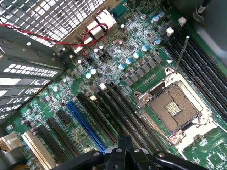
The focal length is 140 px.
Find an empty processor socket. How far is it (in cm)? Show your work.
Position in the image: (174, 106)
Endpoints: (160, 92), (186, 125)
Size in the image = √((186 - 160)² + (125 - 92)²) = 42 px
Physical size ≈ 5.8 cm
Depth = focal length · physical size / size in the image = 140 · 5.8 / 42 = 19.3 cm
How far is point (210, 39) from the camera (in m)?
0.186
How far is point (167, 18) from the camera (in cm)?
19.9
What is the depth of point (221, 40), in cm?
17.2
